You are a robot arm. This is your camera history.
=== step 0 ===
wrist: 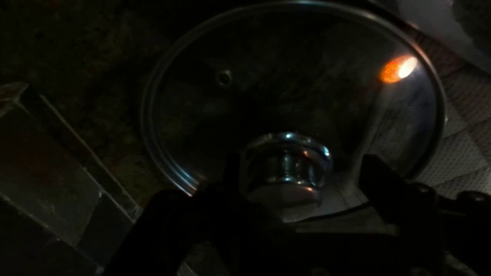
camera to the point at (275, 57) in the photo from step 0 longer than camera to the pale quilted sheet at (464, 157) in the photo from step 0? No.
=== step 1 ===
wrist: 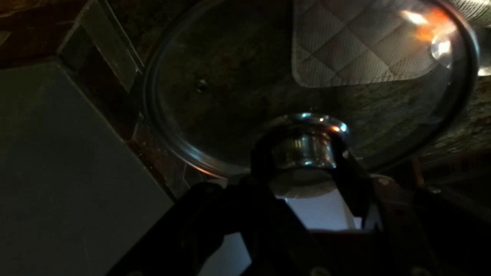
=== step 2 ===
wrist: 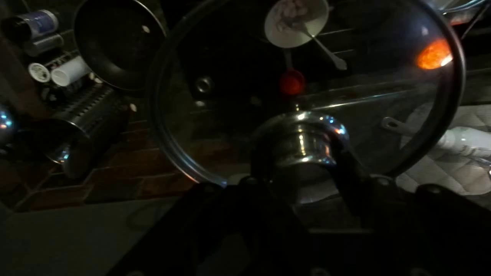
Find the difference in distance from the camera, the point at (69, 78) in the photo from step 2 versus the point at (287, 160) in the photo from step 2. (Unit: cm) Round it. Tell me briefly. About 39 cm further away.
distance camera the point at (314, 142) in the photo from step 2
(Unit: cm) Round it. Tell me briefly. Looks like 15 cm.
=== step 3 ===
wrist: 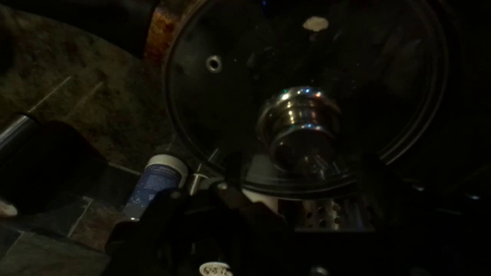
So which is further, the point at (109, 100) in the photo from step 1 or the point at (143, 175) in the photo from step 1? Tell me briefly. The point at (143, 175) in the photo from step 1.
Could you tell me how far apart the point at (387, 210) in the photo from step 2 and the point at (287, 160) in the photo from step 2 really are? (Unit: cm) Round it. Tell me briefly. It comes to 6 cm.
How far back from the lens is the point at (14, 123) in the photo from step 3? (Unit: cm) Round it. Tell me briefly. It's about 28 cm away.
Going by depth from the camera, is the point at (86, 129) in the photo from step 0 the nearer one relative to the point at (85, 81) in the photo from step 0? No.
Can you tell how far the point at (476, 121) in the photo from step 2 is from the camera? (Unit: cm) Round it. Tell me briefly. 49 cm from the camera.
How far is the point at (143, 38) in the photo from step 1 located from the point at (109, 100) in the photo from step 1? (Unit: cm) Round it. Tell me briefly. About 10 cm.
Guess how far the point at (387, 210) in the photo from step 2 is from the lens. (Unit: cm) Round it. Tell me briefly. Around 10 cm.
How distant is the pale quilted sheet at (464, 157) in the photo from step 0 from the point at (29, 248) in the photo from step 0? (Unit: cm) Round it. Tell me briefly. roughly 29 cm
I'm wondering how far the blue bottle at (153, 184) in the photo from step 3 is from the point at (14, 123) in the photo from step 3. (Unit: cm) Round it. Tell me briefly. 15 cm or so.
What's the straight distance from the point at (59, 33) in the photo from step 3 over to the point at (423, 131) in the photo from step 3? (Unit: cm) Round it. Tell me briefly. roughly 29 cm
